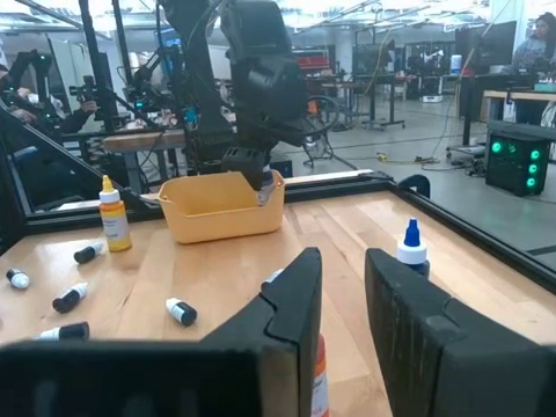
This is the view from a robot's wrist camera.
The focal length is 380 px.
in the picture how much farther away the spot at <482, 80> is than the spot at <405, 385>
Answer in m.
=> 3.200 m
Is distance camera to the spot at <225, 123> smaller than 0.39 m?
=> no
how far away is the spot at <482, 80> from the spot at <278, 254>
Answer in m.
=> 3.530 m
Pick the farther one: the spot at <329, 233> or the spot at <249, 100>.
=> the spot at <329, 233>
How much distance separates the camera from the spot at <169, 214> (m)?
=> 0.573 m
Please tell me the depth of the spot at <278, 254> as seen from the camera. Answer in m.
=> 0.561 m
